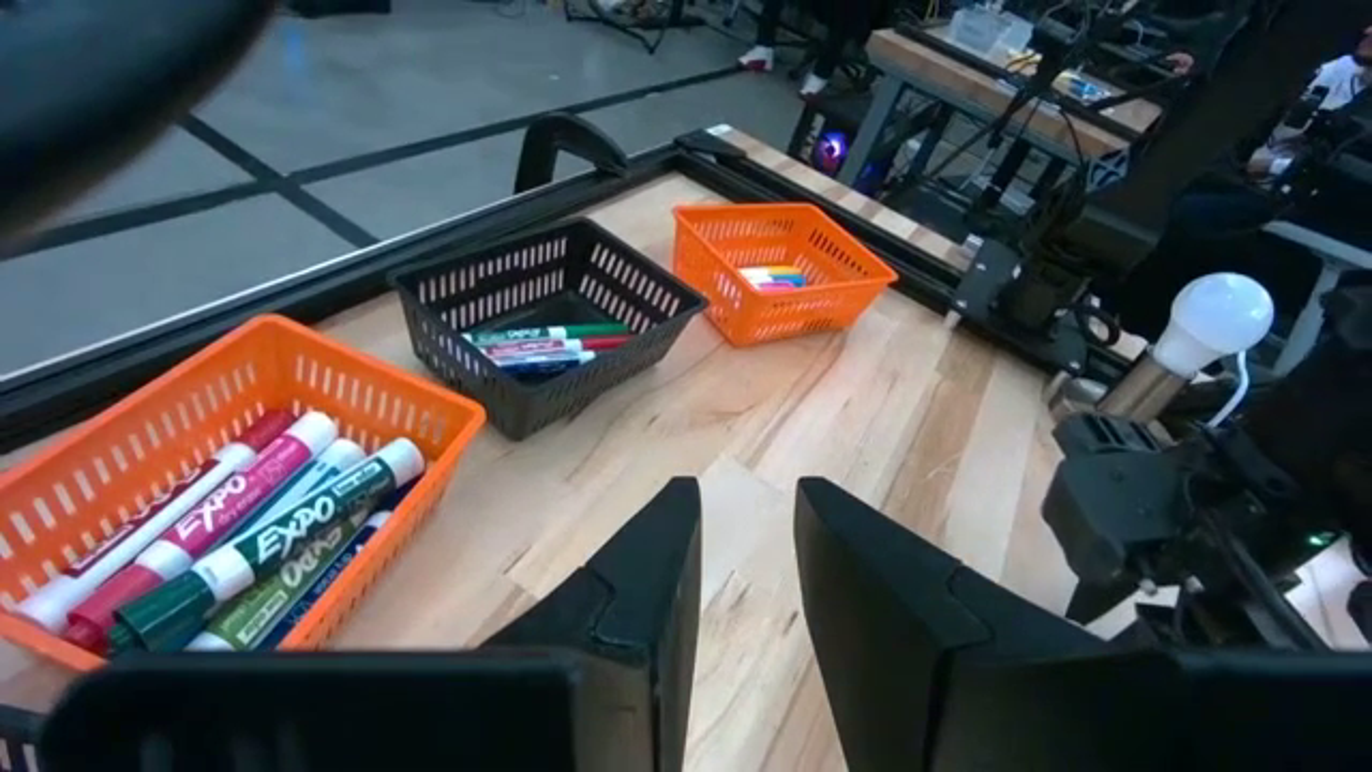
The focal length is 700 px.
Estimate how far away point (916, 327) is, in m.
0.61
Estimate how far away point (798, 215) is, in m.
0.59
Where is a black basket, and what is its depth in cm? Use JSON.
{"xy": [564, 275], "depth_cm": 47.2}
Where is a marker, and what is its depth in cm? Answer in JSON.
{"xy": [159, 620], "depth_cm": 22.5}
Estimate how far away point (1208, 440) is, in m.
0.29
